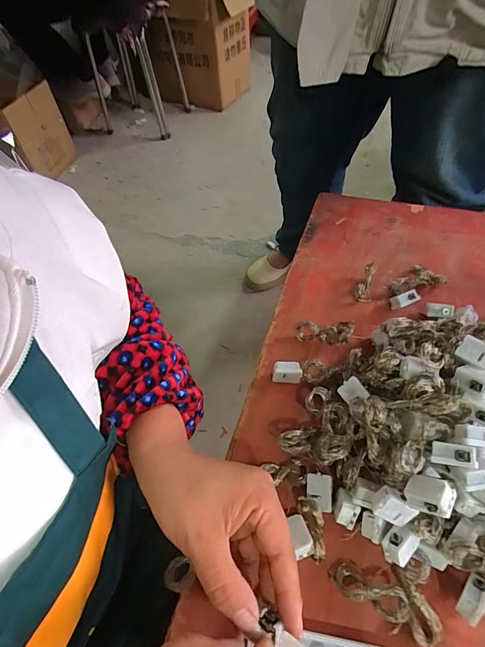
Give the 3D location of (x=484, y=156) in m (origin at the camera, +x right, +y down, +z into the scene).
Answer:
(0.377, -0.260, 0.572)

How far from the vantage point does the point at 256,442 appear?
33.3 centimetres

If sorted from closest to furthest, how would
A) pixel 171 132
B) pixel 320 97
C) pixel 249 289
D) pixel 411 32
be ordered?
pixel 411 32 → pixel 320 97 → pixel 249 289 → pixel 171 132

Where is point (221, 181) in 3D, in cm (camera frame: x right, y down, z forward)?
(-8.5, -56.7, 146.1)

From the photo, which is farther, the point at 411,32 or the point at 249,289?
the point at 249,289

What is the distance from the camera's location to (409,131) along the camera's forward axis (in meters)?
0.581

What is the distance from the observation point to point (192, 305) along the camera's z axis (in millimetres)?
1097

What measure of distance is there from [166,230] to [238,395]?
0.690 meters

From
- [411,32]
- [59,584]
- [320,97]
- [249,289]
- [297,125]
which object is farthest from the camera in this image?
[249,289]

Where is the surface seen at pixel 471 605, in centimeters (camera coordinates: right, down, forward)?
(15.0, 18.5, 24.0)

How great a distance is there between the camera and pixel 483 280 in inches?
16.90

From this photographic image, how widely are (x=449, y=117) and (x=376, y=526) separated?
1.793ft

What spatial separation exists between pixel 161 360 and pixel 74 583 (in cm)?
16.2

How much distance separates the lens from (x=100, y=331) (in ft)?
0.889

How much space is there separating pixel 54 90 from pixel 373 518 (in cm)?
177.4

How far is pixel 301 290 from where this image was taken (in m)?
0.438

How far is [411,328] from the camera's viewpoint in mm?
315

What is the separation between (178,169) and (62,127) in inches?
17.68

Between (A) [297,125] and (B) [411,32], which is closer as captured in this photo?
(B) [411,32]

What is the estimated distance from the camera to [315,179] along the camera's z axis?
2.425ft

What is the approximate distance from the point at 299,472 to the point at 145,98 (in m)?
1.929

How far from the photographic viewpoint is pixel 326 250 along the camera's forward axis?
1.557 ft

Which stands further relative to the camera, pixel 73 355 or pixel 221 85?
pixel 221 85
